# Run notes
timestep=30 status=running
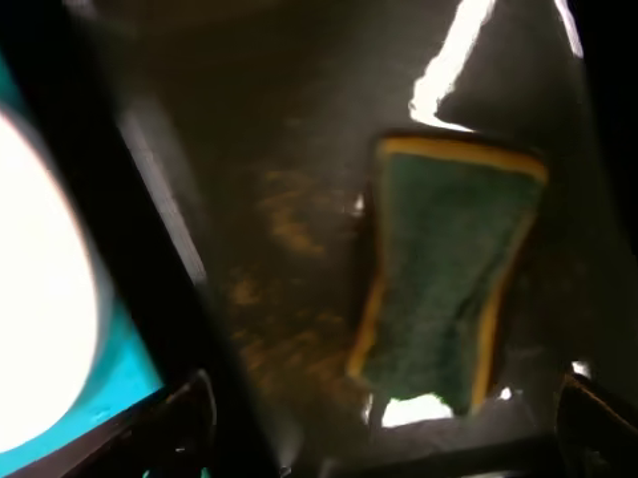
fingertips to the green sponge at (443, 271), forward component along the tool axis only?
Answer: around 5.7 cm
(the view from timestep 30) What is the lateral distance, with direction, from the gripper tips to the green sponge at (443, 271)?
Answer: 2.0 cm right
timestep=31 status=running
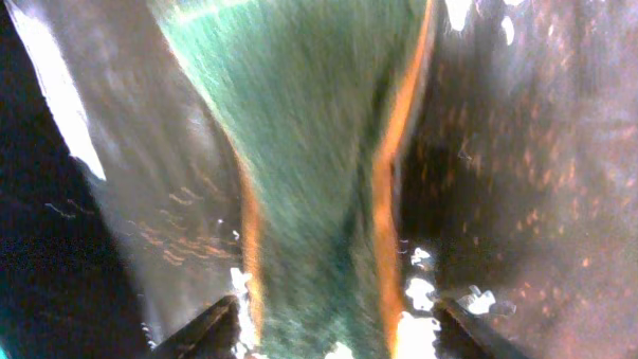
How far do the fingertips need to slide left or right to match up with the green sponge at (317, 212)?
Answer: 0.5 cm left
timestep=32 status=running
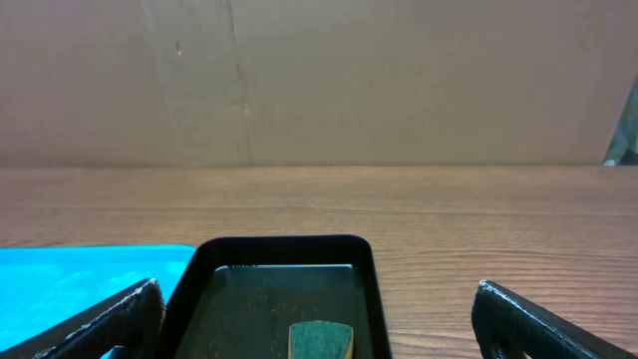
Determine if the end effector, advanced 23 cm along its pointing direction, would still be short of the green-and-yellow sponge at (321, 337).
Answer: no
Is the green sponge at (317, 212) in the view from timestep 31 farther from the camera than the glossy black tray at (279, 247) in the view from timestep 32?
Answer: no
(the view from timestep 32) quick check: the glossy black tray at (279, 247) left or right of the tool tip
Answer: left
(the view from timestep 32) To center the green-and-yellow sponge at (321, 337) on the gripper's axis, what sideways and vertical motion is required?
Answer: 0.4 cm right, then 15.3 cm down
